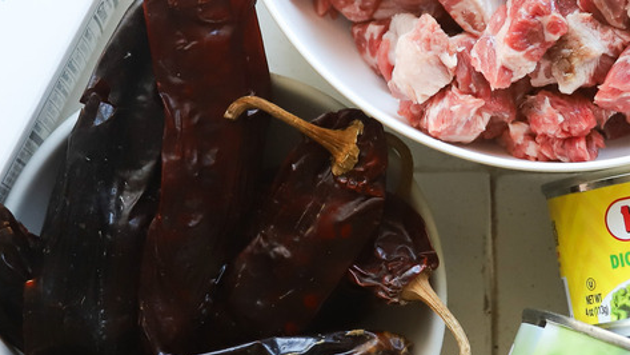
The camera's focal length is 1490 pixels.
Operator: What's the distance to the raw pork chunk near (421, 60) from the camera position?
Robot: 49.5 cm
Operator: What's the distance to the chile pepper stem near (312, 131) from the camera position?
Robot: 49.6 cm
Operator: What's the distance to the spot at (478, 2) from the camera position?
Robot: 49.8 cm
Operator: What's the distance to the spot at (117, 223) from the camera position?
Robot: 52.1 cm
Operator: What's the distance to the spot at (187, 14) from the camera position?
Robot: 49.5 cm
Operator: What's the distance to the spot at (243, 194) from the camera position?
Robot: 52.3 cm
